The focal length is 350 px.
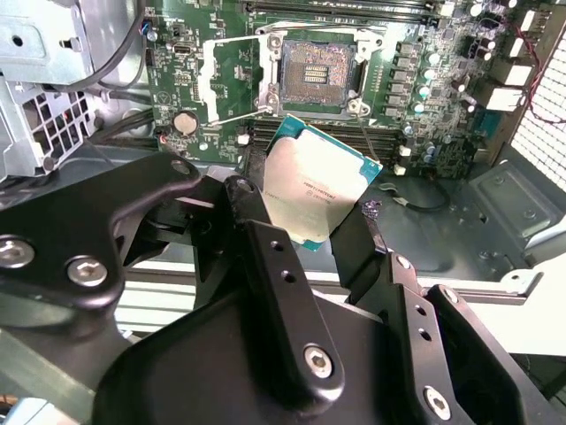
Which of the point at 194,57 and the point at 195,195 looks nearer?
the point at 195,195

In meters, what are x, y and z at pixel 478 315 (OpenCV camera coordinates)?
(0.135, 0.072, 0.238)

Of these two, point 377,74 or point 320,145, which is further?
point 377,74

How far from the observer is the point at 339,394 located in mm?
61

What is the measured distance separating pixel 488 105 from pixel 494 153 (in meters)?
0.05

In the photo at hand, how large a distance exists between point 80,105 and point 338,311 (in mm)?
318

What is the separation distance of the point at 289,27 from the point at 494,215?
21.2cm

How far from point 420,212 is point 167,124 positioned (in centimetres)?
24.2

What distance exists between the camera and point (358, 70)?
11.37 inches

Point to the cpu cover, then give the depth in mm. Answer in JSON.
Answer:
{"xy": [232, 79], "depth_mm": 298}

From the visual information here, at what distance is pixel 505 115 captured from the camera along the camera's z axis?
292 millimetres

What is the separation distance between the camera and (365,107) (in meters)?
0.31

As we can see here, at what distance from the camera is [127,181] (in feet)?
0.29

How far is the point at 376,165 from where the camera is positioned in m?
0.14

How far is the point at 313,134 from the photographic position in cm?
13.8

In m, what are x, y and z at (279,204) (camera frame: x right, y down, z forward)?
(-0.001, -0.002, 0.148)

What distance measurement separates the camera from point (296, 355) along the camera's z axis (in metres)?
0.06

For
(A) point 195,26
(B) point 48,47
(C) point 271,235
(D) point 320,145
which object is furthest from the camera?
(A) point 195,26
